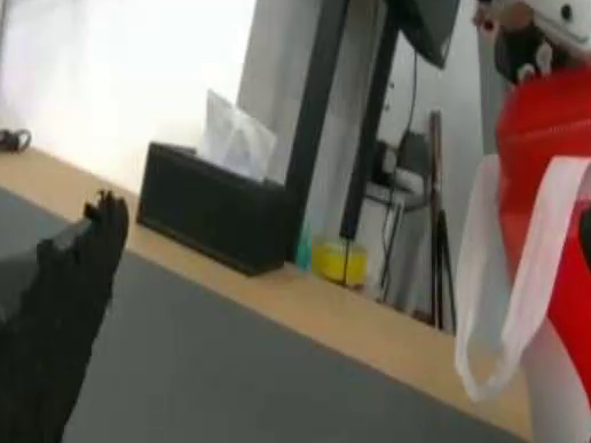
### What's the distance to the surface at [170, 393] from the camera position (metres)? Just the number.
0.445

### Looking at this photo, is the surface at [170, 44] or the surface at [344, 184] farther from where the picture was taken?
surface at [344, 184]

### If you stretched a string from the surface at [344, 184] straight to the surface at [215, 424], how long would it be (metres)? Just the number.
1.204

### Give the depth of the surface at [325, 402] relative to the camera. [metres] Just the number.
0.510

### If you stretched a string from the surface at [67, 71] straight to the surface at [198, 268], how long would it be (metres)? Just the number.
0.536

### What's nearer the camera in this picture, the surface at [198, 268] or the surface at [215, 424]?
surface at [215, 424]

### how far away is the surface at [67, 71] from the camera in this shot
[metres] Just the number.
1.084

### How long would a straight line from the surface at [325, 402] to the surface at [170, 393] be (metres)? Just the number.
0.145

